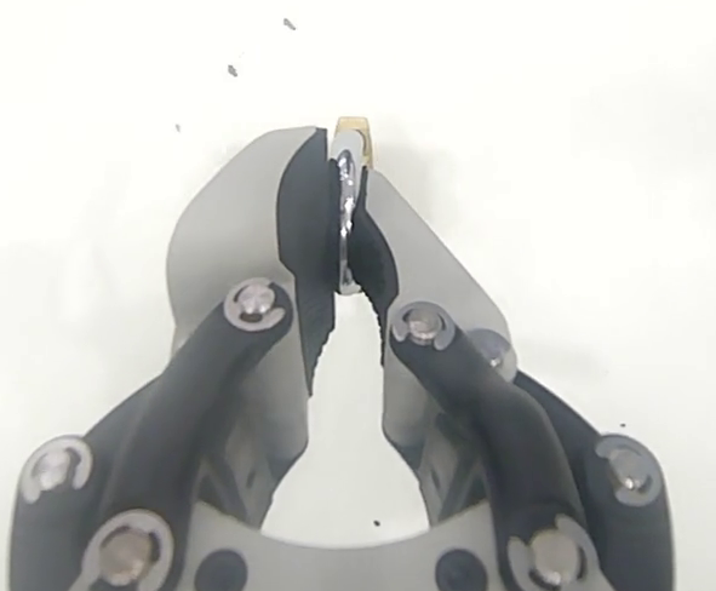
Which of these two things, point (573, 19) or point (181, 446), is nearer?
point (181, 446)

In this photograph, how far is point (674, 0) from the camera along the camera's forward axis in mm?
172

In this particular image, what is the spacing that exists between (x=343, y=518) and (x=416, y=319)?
5.28 inches

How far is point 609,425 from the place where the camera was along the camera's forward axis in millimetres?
207

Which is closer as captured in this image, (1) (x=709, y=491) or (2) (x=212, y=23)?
(2) (x=212, y=23)

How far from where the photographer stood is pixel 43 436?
19.4 centimetres

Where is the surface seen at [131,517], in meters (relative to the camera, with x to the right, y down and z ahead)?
(-0.025, 0.024, 0.067)

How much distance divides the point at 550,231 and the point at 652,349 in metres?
0.055

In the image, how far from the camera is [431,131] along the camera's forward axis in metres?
0.178

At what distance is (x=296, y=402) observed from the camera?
97mm

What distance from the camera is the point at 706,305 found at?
19.9 centimetres

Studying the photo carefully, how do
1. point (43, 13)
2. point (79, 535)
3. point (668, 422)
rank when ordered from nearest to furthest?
point (79, 535)
point (43, 13)
point (668, 422)

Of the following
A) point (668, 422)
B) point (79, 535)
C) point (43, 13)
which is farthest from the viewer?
point (668, 422)

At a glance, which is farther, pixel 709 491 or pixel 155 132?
pixel 709 491

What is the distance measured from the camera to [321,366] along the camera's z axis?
194 millimetres

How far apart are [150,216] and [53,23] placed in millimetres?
66

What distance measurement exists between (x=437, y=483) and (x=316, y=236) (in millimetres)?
47

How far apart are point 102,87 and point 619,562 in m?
0.173

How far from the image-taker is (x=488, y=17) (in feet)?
0.557

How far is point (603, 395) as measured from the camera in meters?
0.204

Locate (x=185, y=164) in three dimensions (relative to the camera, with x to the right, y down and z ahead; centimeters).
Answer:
(-5.4, -4.0, 17.6)

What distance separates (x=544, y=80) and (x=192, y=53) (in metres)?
0.112

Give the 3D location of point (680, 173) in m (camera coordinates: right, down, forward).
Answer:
(0.107, -0.039, 0.186)
